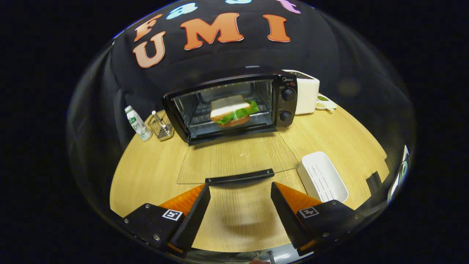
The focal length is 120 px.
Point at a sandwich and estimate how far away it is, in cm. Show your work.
Pixel: (233, 108)
Opposite edges: (210, 116), (257, 105)
Apparent size = √((257 - 210)² + (116 - 105)²) = 48 px
True size ≈ 11.2 cm
Depth = focal length · true size / apparent size = 120 · 11.2 / 48 = 28.0 cm
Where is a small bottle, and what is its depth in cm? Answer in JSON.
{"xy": [136, 121], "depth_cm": 34.2}
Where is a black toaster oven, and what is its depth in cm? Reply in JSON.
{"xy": [248, 92], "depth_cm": 46.9}
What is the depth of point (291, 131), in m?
0.35
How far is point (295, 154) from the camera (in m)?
0.29
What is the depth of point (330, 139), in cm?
30.3
